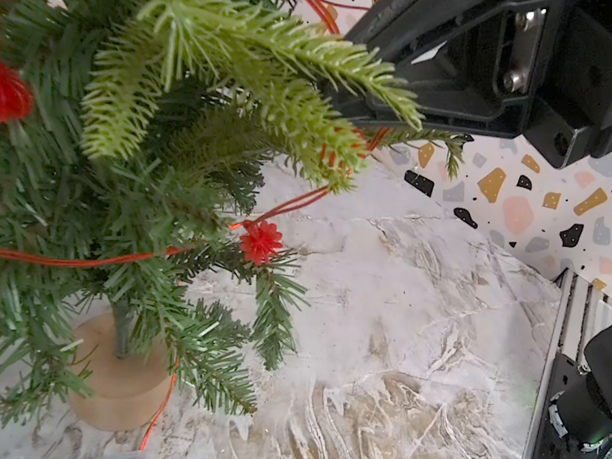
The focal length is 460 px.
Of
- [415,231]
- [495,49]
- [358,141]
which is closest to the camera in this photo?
[358,141]

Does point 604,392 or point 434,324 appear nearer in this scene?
point 604,392

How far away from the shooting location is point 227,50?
0.14 m

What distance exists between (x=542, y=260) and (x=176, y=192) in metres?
0.70

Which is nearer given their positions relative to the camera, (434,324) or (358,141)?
(358,141)

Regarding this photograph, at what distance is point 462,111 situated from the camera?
0.574ft

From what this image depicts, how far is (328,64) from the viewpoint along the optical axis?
0.458ft

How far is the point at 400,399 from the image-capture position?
44.7cm

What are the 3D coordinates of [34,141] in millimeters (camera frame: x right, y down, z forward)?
(-99, -28, 198)

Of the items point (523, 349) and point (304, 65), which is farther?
point (523, 349)

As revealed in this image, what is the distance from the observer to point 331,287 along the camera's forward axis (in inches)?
21.10

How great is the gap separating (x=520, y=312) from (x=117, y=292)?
539mm

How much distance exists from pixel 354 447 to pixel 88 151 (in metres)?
0.34

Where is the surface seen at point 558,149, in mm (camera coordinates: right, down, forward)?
(97, -28, 169)

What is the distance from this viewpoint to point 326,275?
0.55 m

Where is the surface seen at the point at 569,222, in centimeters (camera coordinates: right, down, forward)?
(42.2, -1.1, 69.1)

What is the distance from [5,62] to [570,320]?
67.7cm

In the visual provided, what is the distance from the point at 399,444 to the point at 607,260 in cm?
49.9

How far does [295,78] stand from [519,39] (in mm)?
80

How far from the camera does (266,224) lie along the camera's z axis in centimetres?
21.9

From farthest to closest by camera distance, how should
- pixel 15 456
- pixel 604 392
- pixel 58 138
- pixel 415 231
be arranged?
pixel 415 231, pixel 604 392, pixel 15 456, pixel 58 138

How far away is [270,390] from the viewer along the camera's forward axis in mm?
419

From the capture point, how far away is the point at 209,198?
8.08 inches
